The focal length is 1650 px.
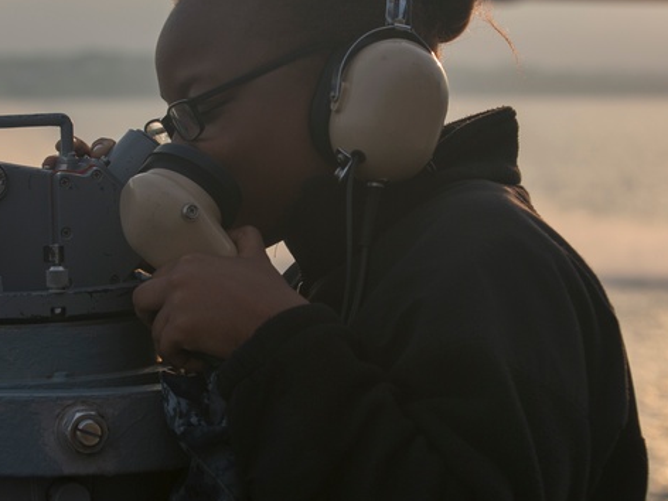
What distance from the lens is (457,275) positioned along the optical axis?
6.61 feet

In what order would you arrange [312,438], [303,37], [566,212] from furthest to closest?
[566,212] → [303,37] → [312,438]

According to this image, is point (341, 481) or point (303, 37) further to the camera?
point (303, 37)

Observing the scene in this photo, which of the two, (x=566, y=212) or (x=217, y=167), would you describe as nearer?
(x=217, y=167)

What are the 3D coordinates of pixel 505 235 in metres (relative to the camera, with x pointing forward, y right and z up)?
(2.09, 0.22, 0.02)

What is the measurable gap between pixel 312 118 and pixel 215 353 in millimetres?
395

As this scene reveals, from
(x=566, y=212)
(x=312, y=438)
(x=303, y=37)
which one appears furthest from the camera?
(x=566, y=212)

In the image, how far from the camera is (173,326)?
209cm

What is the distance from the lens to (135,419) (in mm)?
2206

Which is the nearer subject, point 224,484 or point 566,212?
point 224,484

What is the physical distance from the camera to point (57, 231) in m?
2.30

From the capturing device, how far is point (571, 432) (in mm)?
1983

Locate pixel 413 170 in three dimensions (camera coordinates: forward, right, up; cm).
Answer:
(222, 11, 11)

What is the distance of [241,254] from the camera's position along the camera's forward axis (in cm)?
223

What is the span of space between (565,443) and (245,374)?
389 millimetres

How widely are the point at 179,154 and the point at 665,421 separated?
3325 cm

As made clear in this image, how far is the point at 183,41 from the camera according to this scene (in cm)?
240

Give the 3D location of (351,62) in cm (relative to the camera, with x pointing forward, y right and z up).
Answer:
(221, 2, 25)

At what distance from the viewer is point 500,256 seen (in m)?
2.05

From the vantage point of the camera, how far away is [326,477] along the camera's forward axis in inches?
76.6

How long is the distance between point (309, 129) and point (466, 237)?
1.12 ft

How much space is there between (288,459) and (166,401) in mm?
272

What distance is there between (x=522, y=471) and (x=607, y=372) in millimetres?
282
